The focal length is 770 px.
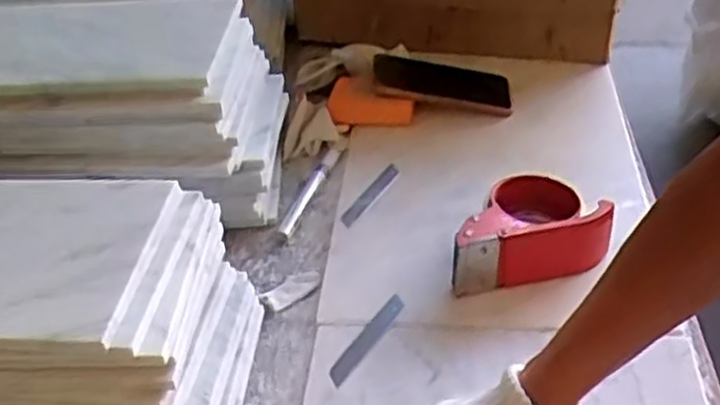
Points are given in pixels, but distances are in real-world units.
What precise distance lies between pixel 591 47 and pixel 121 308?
64.6 centimetres

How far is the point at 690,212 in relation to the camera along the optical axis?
1.405ft

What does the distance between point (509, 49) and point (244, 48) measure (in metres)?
0.377

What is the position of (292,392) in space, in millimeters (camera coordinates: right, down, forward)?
(-54, 153, 621)

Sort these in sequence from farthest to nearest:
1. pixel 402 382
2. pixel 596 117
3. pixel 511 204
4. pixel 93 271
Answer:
pixel 596 117 → pixel 511 204 → pixel 402 382 → pixel 93 271

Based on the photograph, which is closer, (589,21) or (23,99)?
(23,99)

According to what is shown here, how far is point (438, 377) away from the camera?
611mm

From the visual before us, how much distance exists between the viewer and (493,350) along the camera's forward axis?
0.621 m

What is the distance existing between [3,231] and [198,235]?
0.135 m

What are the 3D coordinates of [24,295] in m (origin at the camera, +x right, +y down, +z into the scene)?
(-0.215, 0.059, 0.493)

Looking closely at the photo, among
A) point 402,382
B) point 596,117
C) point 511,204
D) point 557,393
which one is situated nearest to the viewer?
point 557,393

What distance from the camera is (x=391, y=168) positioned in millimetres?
793

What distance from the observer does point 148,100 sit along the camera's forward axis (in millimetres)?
625

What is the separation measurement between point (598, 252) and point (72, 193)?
434 mm

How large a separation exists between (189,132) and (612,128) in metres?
0.478

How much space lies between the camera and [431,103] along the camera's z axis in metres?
0.862

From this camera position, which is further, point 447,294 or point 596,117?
point 596,117

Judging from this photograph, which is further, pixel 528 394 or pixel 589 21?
pixel 589 21

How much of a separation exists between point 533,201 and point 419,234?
0.381ft

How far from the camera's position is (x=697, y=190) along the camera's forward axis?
0.426 m

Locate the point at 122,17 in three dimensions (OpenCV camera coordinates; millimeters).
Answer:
(-223, -174, 724)

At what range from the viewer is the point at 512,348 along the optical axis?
61.9 cm

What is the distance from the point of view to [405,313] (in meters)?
0.657
